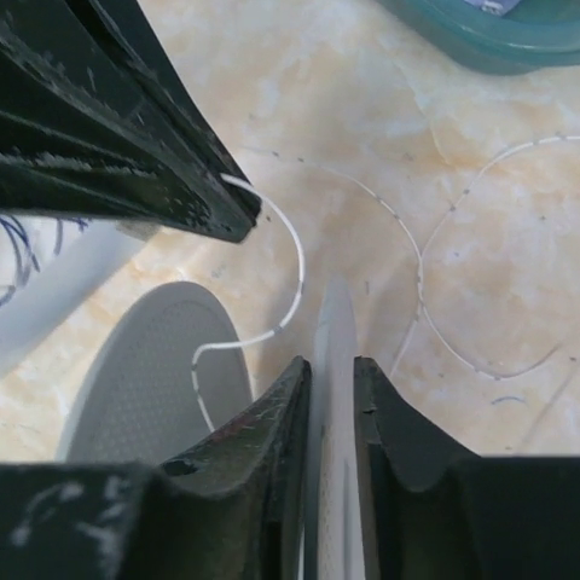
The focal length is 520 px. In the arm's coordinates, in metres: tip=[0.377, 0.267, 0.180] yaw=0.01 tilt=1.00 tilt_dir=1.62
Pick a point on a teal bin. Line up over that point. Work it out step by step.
Teal bin: at (556, 33)
Spot straight below the gripper: (356, 364)
Gap right in the picture ≈ 0.092 m
Gap up in the picture ≈ 0.147 m
Picture right, in the arm's axes = (cos(yaw), sin(yaw)) = (cos(0.01), sin(0.01)) = (1.000, 0.010)
Picture up, in the arm's axes = (-sin(yaw), cos(yaw)) = (-0.010, 1.000)
Move = gap right * picture right + gap up * picture up = 0.092 * (1.000, 0.010) + 0.147 * (-0.010, 1.000) = (0.091, 0.148) m
Target = tip + move = (0.377, 0.267) + (0.091, 0.148) = (0.468, 0.415) m
Distance to move = sqrt(0.091^2 + 0.148^2) = 0.174 m
Lined up before moving (within 0.02 m)? 0.174 >= 0.02, so no
